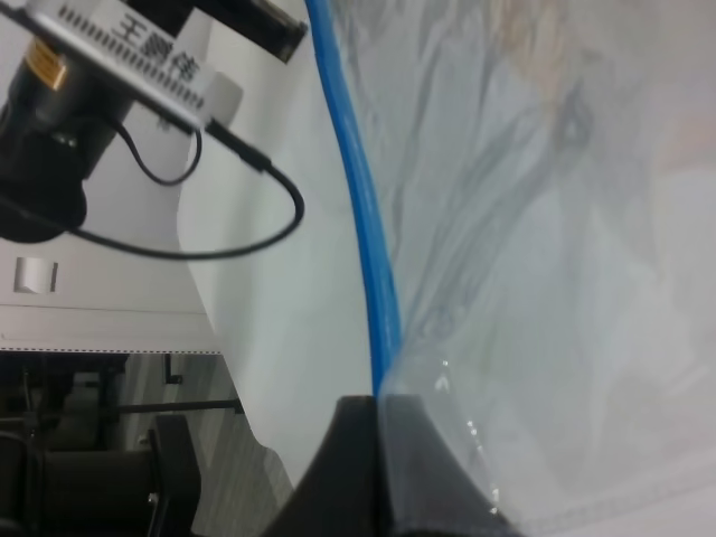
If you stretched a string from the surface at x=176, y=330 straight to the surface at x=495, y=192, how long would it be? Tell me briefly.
~120.0 centimetres

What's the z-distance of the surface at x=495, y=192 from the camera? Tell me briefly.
29.2 centimetres from the camera.

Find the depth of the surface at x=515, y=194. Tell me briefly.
Maybe 28.1 centimetres.

